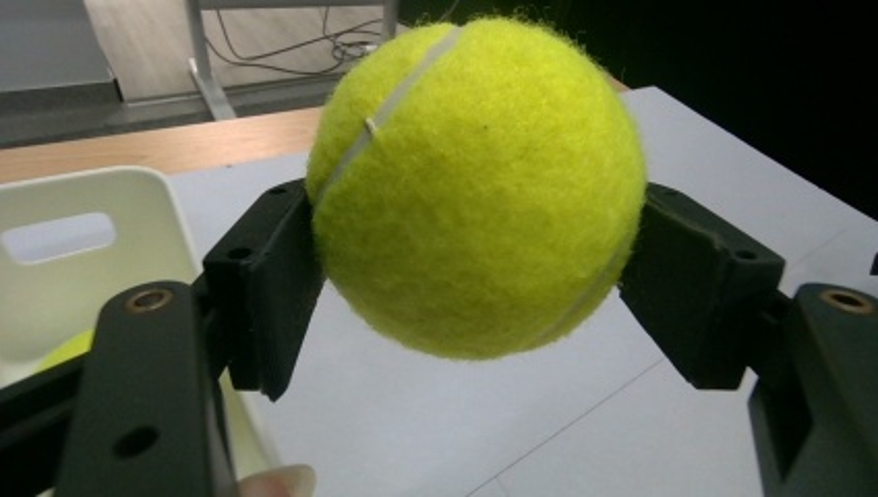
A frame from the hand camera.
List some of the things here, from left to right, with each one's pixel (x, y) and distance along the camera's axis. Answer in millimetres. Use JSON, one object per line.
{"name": "white plastic basket", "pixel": [69, 243], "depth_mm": 286}
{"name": "black cable", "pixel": [344, 52], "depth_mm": 2207}

